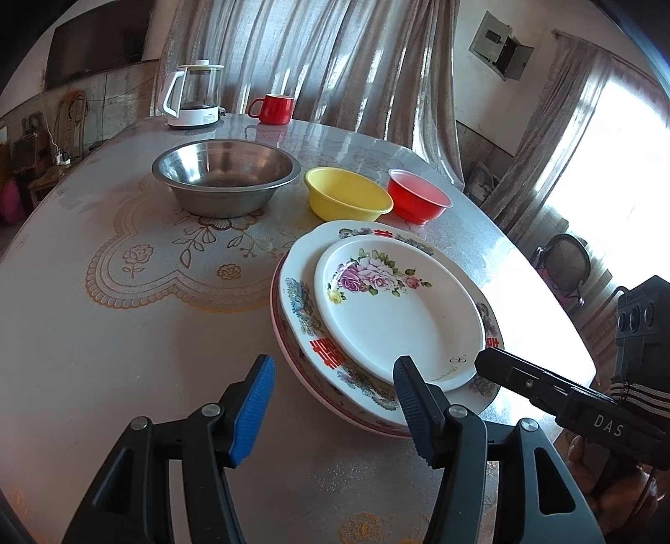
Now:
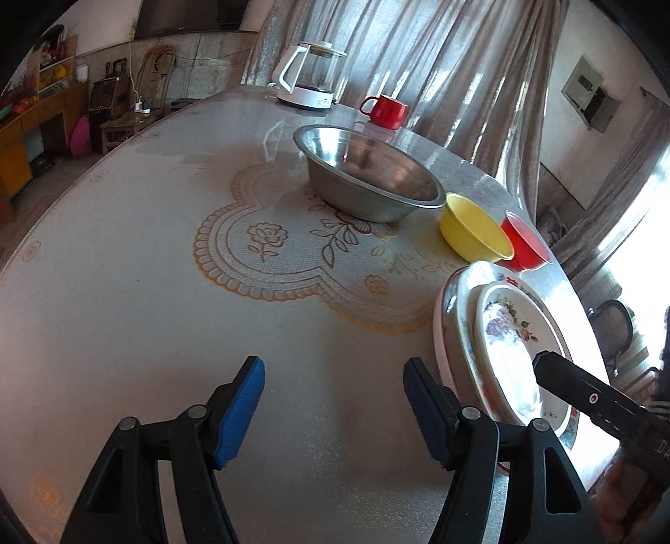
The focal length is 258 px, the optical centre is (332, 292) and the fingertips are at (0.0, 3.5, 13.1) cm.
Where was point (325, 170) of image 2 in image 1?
[175, 187]
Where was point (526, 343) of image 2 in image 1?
[414, 291]
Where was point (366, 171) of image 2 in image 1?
[229, 173]
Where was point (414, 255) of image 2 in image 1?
[275, 236]
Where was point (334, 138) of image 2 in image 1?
[193, 153]
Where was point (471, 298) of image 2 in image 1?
[311, 261]
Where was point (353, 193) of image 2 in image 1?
[206, 199]
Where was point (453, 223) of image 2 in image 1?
[313, 194]
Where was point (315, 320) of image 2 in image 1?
[170, 315]
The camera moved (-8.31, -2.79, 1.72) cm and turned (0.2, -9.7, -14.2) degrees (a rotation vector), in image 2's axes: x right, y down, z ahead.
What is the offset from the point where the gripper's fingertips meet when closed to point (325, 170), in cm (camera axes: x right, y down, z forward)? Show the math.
In image 1: (175, 187)
Lens distortion: too large to triangulate
Depth ≈ 20.1 cm
Right of the camera ≈ -0.6 cm
Down from the camera ≈ -10.4 cm
Offset = (right, down, depth) - fingertips = (-0.6, -10.4, 20.1) - (0.0, 3.5, 13.1) = (-0.6, -13.9, 7.0) cm
Would closing now pinch that exact spot? no
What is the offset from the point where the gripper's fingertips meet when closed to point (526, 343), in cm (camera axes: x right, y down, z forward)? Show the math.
In image 1: (414, 291)
Lens distortion: too large to triangulate
Depth ≈ 20.5 cm
Right of the camera ≈ 19.7 cm
Down from the camera ≈ 5.2 cm
Offset = (right, down, depth) - fingertips = (19.7, 5.2, 20.5) - (0.0, 3.5, 13.1) = (19.7, 1.7, 7.4) cm
Would closing now pinch that exact spot? no
